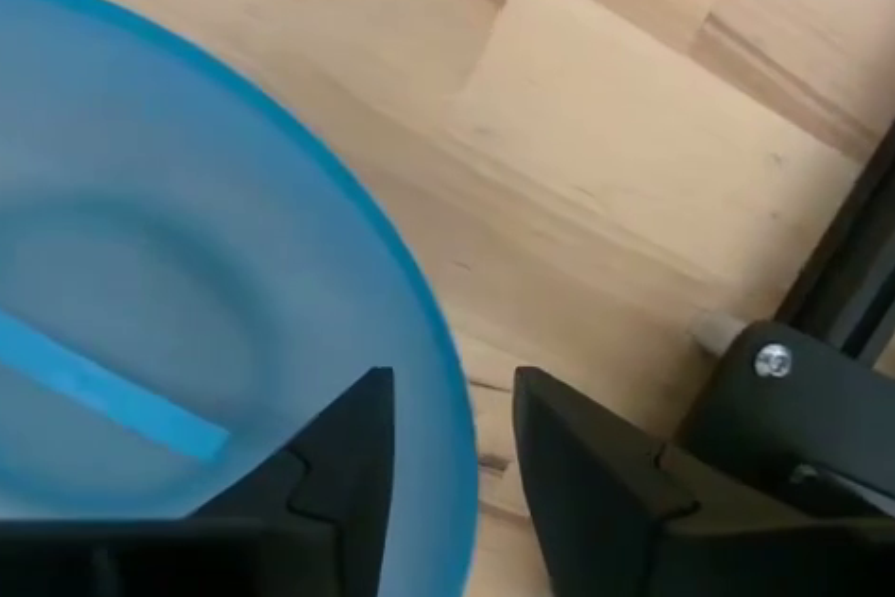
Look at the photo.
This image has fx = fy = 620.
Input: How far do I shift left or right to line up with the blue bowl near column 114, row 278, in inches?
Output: Left: 3.1 in
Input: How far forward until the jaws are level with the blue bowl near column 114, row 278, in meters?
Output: 0.039 m
